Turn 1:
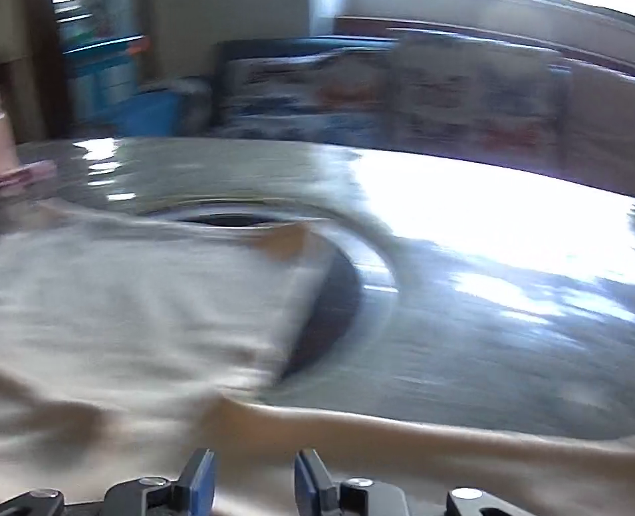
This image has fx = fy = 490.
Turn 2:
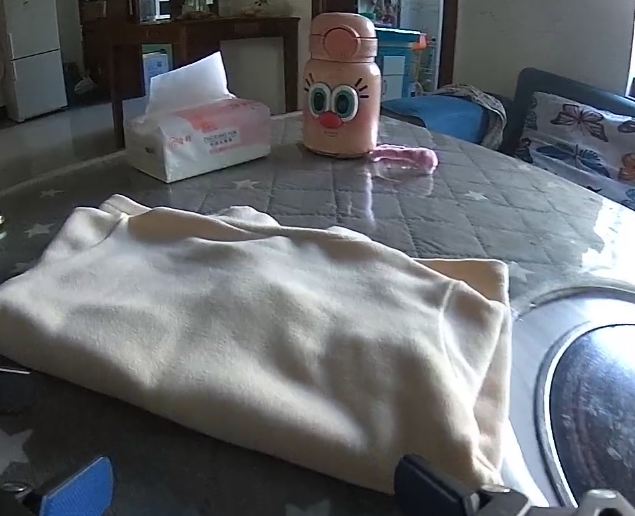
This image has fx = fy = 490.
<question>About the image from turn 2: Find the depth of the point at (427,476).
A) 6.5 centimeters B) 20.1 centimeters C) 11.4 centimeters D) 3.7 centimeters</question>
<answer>C) 11.4 centimeters</answer>
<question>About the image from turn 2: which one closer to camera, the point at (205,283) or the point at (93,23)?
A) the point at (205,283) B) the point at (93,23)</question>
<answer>A) the point at (205,283)</answer>
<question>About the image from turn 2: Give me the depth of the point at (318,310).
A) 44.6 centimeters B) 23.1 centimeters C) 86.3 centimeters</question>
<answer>B) 23.1 centimeters</answer>
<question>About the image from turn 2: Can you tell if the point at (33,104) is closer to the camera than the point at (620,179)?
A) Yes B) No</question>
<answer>B) No</answer>
